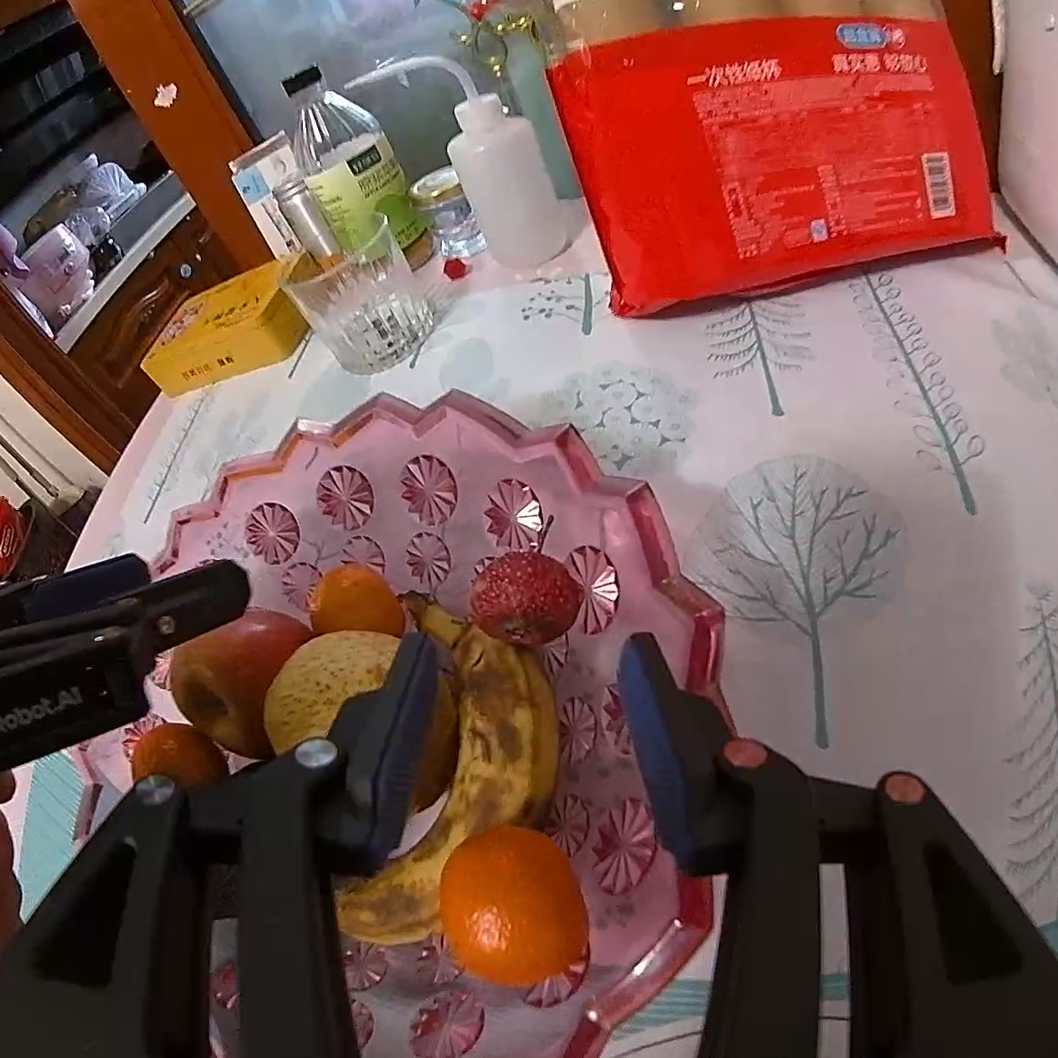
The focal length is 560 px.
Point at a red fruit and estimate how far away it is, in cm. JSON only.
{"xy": [523, 596], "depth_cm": 17.2}
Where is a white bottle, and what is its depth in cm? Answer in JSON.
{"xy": [497, 157], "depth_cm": 31.9}
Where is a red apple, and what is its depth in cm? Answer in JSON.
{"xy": [224, 670], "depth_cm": 17.8}
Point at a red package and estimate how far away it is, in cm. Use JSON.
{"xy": [760, 153], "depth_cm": 22.9}
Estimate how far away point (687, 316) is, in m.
0.306
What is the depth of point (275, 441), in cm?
36.1
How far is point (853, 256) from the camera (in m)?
0.259
